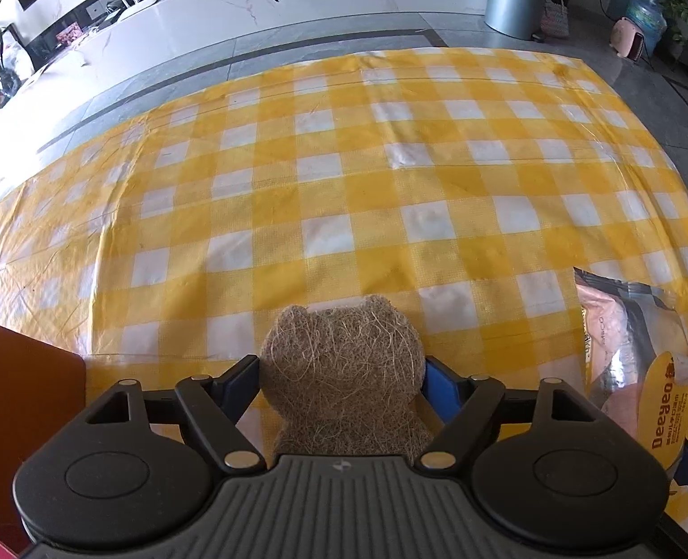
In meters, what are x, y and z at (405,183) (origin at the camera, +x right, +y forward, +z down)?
(0.040, 0.207, -0.062)

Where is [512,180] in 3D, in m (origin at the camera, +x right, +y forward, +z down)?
(0.117, 0.204, -0.069)

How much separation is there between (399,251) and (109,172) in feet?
0.893

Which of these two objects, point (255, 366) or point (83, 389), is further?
point (83, 389)

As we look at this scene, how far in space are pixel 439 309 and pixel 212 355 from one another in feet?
0.422

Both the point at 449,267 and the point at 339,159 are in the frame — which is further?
the point at 339,159

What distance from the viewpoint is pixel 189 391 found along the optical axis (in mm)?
87

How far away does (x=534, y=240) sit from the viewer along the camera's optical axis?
7.33 inches

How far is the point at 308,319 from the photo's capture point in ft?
0.467

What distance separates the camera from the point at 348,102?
0.804 feet

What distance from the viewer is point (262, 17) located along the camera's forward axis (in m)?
1.011

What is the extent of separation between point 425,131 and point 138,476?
0.252 m

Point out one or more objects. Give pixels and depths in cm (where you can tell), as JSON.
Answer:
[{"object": "brown bear-shaped fibre sponge", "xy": [340, 343], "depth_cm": 13.7}, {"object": "orange box", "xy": [27, 387]}, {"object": "yellow checked tablecloth", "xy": [340, 186], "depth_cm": 21.1}]

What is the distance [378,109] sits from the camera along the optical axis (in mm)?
239

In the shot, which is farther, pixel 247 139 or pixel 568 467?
pixel 247 139

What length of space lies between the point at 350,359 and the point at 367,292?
5.6cm

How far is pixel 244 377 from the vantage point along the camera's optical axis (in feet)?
0.390

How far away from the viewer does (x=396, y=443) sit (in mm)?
120
